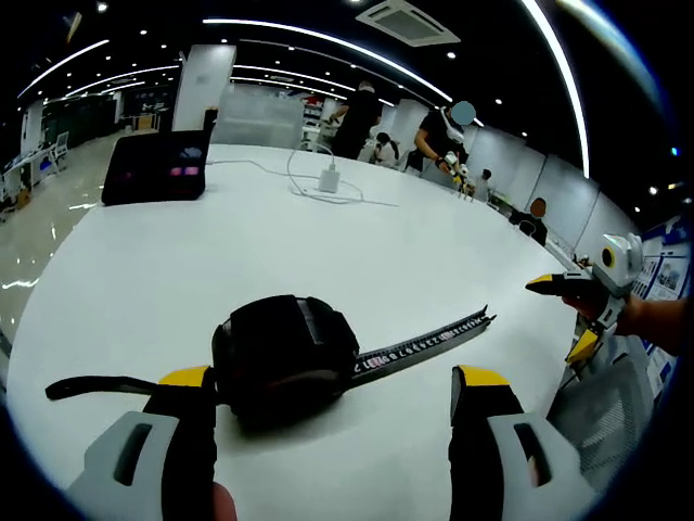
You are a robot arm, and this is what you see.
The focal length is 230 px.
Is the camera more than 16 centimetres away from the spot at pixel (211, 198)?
Yes.
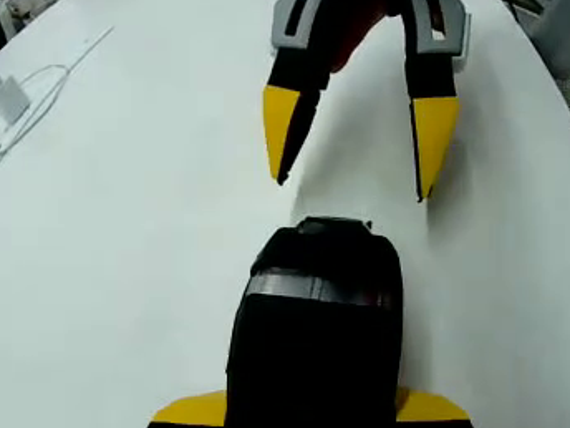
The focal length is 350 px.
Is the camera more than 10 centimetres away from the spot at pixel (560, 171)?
Yes.
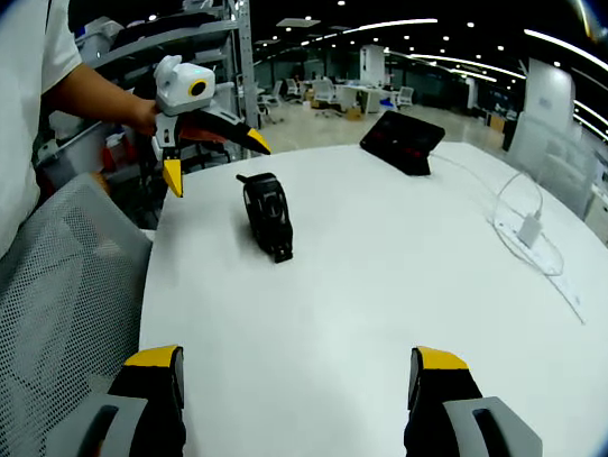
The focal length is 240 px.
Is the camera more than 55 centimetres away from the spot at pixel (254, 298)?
No.
